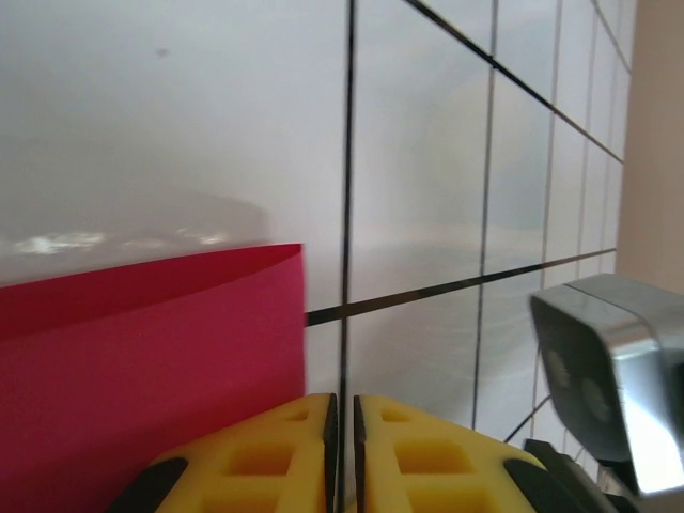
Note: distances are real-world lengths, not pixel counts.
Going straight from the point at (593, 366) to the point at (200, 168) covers ten centimetres.
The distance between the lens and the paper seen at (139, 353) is seven centimetres.
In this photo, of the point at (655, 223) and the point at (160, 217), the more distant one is the point at (655, 223).
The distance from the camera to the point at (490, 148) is twenty centimetres.
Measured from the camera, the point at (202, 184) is nine centimetres away.
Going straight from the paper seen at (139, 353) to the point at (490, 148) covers eighteen centimetres.
